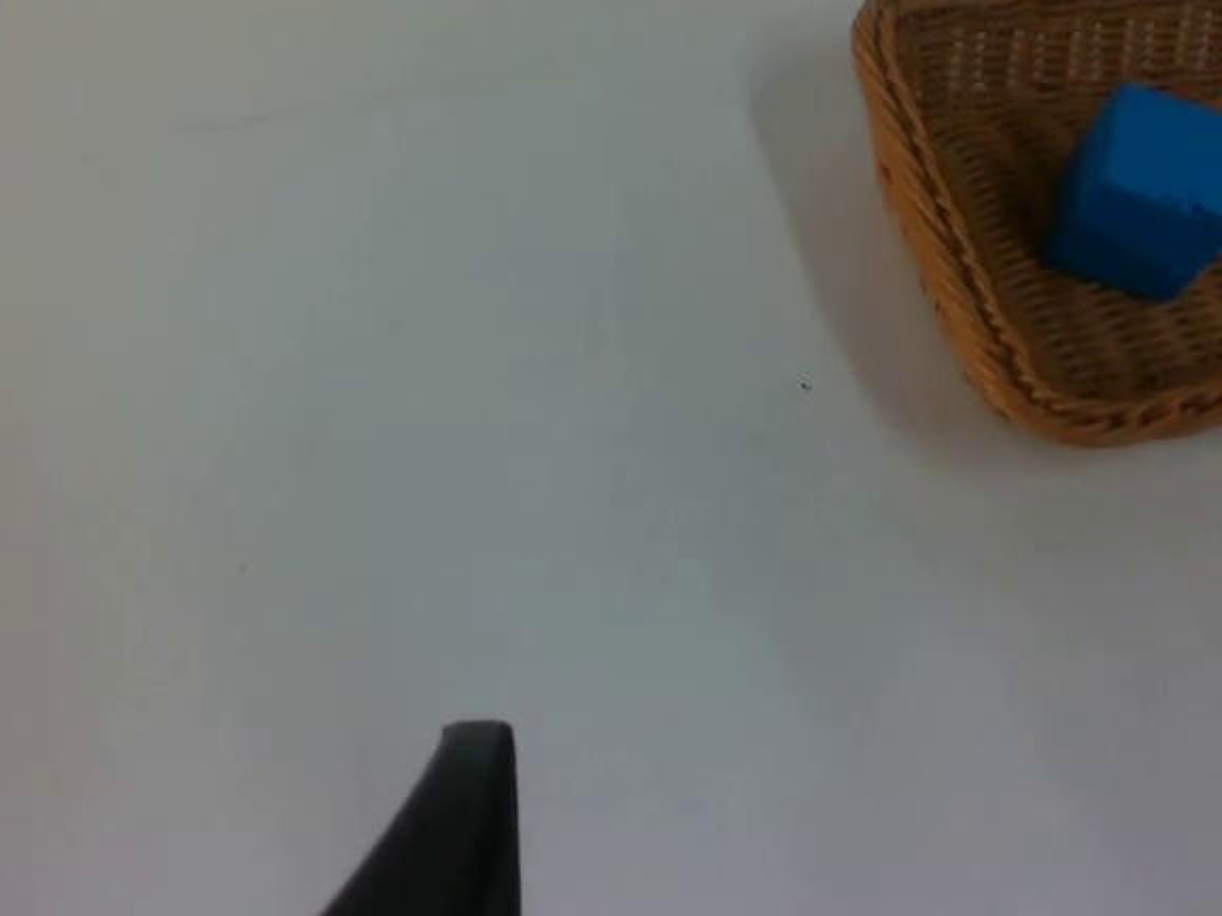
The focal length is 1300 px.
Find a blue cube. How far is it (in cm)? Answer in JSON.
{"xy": [1140, 192], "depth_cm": 45.5}
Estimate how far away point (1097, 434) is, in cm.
42.3
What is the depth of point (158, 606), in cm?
42.5
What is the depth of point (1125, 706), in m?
0.440
